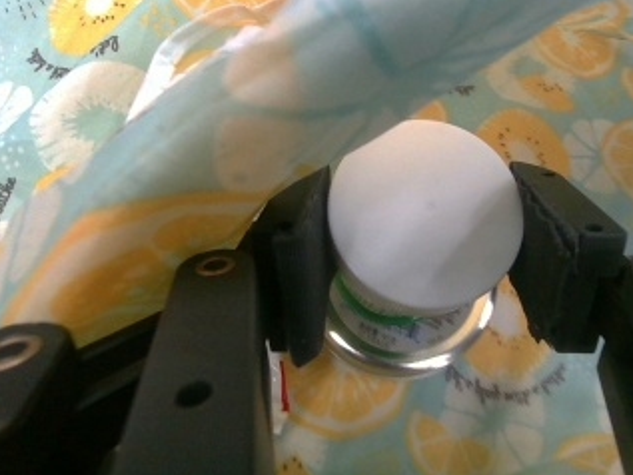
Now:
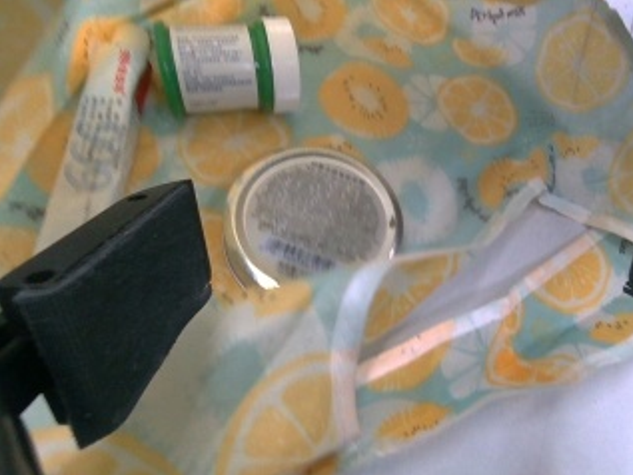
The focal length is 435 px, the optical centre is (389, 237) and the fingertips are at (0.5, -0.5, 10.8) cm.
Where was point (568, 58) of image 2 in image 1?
out of view
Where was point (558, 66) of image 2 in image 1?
out of view
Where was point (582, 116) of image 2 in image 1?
out of view
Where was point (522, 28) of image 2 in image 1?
out of view
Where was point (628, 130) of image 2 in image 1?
out of view
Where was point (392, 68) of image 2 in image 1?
[552, 114]
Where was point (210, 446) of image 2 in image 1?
out of view
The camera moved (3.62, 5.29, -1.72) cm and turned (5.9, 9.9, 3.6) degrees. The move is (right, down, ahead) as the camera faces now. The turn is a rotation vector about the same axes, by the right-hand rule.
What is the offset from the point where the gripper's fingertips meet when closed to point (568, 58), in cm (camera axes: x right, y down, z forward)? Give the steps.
In image 1: out of view, so can't triangulate
Depth by eye ≈ 24.3 cm
Right of the camera = (x - centre x) × depth / focal length = (568 - 389) × 24.3 / 435 = 10.0 cm
Down from the camera = (y - centre y) × depth / focal length = (58 - 237) × 24.3 / 435 = -10.0 cm
Offset = (right, down, depth) - fingertips = (10.0, -10.0, 24.3) - (0.5, -0.5, 10.8) = (9.5, -9.5, 13.5) cm
If I closed now, would that point be between the fingertips? no
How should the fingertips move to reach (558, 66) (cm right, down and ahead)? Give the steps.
In image 1: out of view, so can't triangulate
Depth by eye ≈ 24.7 cm
Right of the camera = (x - centre x) × depth / focal length = (558 - 389) × 24.7 / 435 = 9.6 cm
Down from the camera = (y - centre y) × depth / focal length = (66 - 237) × 24.7 / 435 = -9.7 cm
Offset = (right, down, depth) - fingertips = (9.6, -9.7, 24.7) - (0.5, -0.5, 10.8) = (9.1, -9.2, 13.9) cm
If I closed now, would that point be between the fingertips? no
